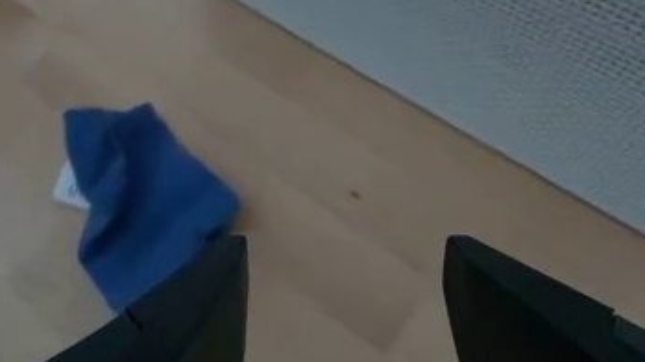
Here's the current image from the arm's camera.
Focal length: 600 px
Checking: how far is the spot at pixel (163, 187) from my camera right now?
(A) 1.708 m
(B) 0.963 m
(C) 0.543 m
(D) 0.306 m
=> (D)
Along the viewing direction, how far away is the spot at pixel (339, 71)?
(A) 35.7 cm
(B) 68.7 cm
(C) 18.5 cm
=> (A)
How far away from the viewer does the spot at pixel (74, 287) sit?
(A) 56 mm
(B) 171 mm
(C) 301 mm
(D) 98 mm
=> (C)
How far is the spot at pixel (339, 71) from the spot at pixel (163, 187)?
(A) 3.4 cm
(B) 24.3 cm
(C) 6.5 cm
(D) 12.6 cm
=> (D)
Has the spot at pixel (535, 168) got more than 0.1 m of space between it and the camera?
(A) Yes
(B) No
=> (A)
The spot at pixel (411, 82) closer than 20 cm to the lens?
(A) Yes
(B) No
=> (B)
